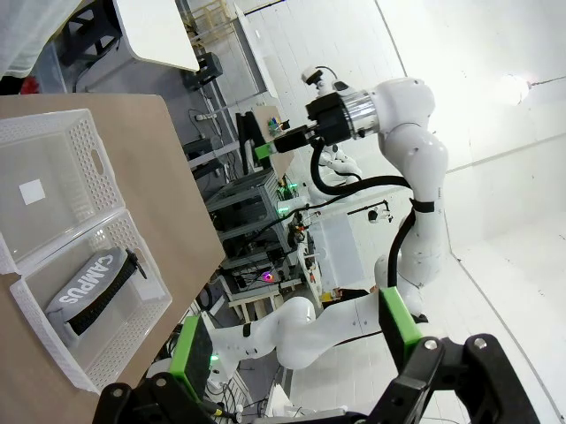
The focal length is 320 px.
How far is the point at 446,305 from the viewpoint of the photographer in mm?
3273

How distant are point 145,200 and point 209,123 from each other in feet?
9.749

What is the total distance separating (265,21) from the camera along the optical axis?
3451mm

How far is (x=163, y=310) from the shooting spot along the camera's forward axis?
0.595m

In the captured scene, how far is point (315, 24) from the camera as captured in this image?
339.0 cm

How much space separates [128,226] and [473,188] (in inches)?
173.95

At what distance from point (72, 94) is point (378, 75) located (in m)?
3.714

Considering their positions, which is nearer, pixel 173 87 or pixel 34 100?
pixel 34 100

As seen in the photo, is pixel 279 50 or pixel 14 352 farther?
pixel 279 50

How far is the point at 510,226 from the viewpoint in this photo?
388.7 centimetres

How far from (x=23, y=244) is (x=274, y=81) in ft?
12.375

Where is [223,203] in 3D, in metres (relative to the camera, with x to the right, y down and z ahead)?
(-0.435, -0.122, 2.548)

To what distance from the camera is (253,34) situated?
10.691ft

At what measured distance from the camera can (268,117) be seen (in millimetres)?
2204

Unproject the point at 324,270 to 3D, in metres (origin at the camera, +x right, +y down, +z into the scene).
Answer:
(0.416, 0.465, 2.823)

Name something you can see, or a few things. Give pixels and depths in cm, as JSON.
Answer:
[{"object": "grey zippered pouch", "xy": [94, 288], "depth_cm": 45.1}]

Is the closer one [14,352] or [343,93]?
[14,352]

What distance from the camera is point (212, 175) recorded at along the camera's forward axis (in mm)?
3208
